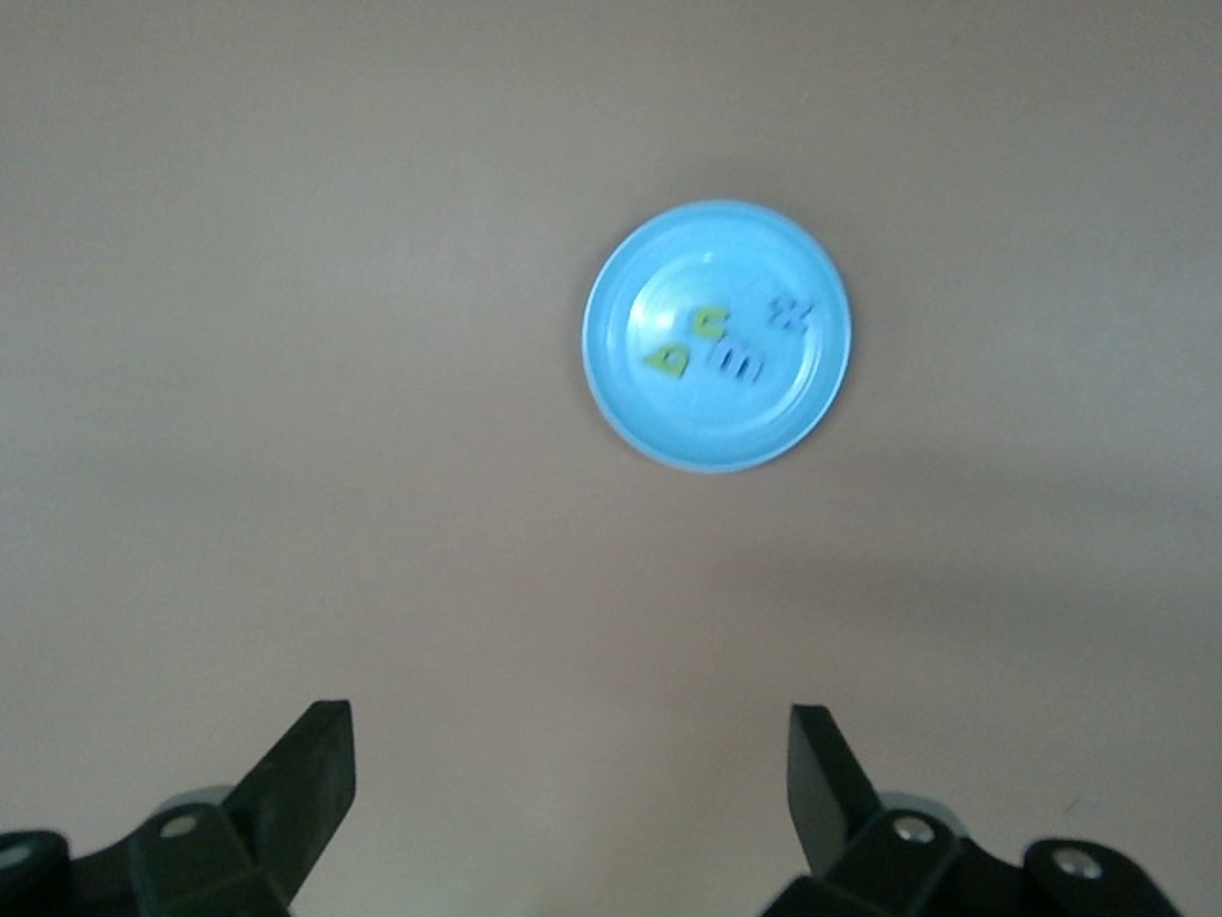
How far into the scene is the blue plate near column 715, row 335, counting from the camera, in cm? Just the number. 57.2
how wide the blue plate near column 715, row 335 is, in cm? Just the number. 20.0
